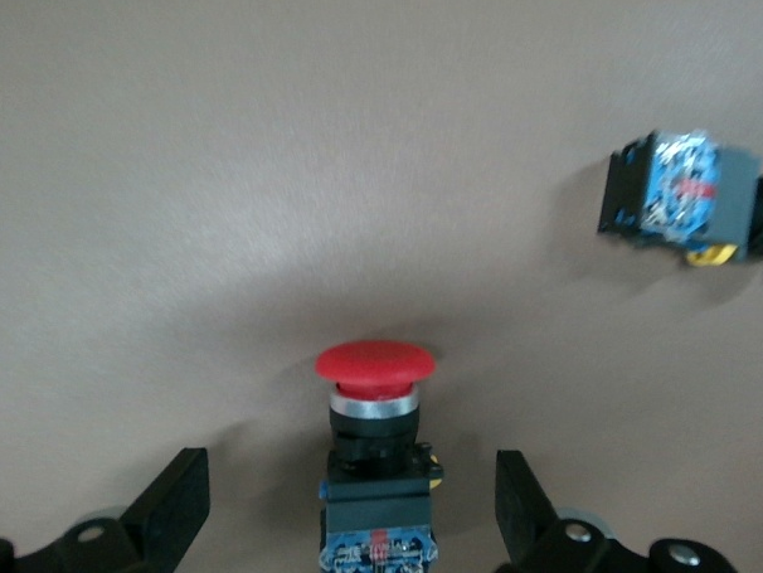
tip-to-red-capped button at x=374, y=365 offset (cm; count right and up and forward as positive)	(0.7, 3.4, -0.5)
